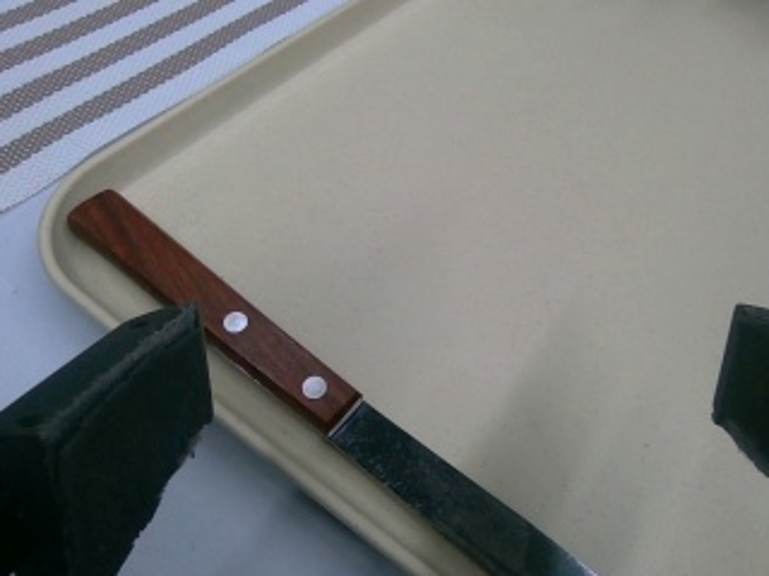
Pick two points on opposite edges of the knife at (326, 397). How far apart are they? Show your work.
Real span ≈ 1.2 cm
Edges: (308, 420), (340, 381)
Span in the image = sqrt((340 - 308)^2 + (420 - 381)^2) = 50 px
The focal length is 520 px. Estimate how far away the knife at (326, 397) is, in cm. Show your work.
Depth = focal length * real span / span in the image = 520 * 1.2 / 50 = 12.5 cm
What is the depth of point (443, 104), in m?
0.207
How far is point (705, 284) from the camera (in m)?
0.174
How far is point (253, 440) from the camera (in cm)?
11.8
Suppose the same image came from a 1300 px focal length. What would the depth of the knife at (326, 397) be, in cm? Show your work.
Depth = focal length * real span / span in the image = 1300 * 1.2 / 50 = 31.2 cm
